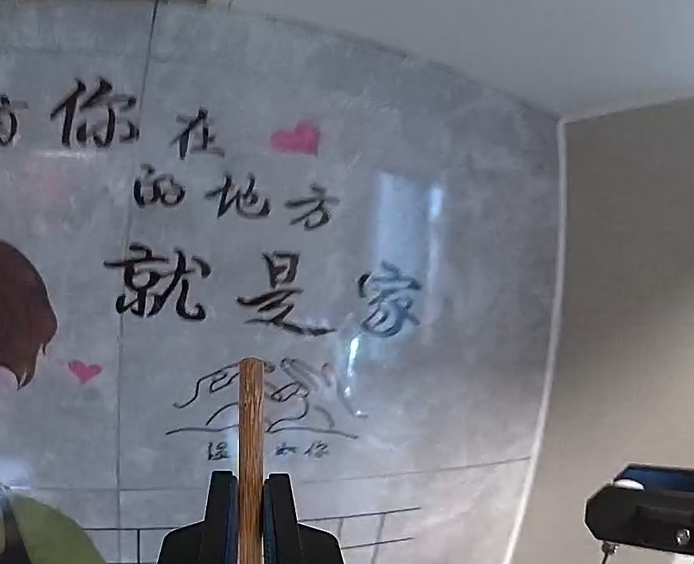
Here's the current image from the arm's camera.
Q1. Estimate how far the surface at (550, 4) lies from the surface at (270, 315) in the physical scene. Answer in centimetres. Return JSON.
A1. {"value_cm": 30.0}

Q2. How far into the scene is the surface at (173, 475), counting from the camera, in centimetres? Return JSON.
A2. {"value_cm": 31.1}

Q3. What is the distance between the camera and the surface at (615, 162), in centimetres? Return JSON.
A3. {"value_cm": 42.7}

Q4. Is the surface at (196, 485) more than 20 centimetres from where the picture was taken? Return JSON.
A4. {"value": true}

